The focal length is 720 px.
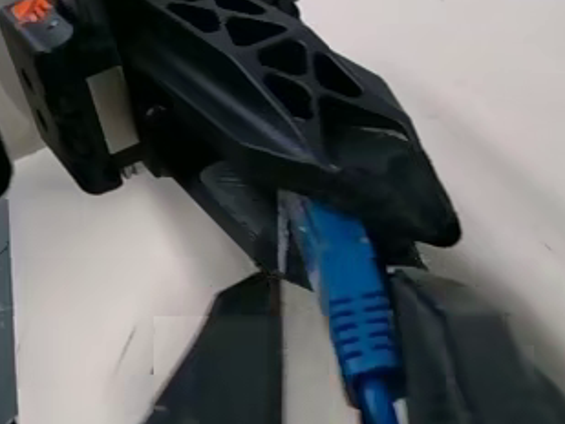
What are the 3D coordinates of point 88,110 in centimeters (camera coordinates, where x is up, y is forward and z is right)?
(2.1, 14.7, -4.0)

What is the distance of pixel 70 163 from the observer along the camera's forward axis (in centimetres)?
15.7

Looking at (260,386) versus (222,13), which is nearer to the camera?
(260,386)

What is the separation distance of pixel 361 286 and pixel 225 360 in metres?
0.028

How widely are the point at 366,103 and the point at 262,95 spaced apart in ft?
0.054

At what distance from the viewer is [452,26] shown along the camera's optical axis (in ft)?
0.875

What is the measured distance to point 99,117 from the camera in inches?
5.87

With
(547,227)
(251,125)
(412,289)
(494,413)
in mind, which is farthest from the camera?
(547,227)

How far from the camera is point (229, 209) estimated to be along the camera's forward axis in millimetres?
131

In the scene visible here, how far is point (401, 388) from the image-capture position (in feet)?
0.267

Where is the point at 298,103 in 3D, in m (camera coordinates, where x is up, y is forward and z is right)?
(0.017, 0.117, 0.003)

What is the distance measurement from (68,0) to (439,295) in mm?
95

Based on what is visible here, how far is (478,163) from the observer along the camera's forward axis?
0.719 ft

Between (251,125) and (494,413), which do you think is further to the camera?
(251,125)

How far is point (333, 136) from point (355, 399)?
4.3cm

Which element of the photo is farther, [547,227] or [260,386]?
[547,227]

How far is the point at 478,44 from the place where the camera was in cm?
25.3

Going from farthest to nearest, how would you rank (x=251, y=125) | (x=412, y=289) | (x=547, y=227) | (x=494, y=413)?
(x=547, y=227) → (x=251, y=125) → (x=412, y=289) → (x=494, y=413)

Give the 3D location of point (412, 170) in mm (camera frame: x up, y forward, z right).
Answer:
(6, 108, 19)

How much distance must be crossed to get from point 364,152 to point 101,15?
0.063m

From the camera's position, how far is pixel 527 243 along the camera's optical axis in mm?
195

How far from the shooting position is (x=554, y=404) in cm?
6.9
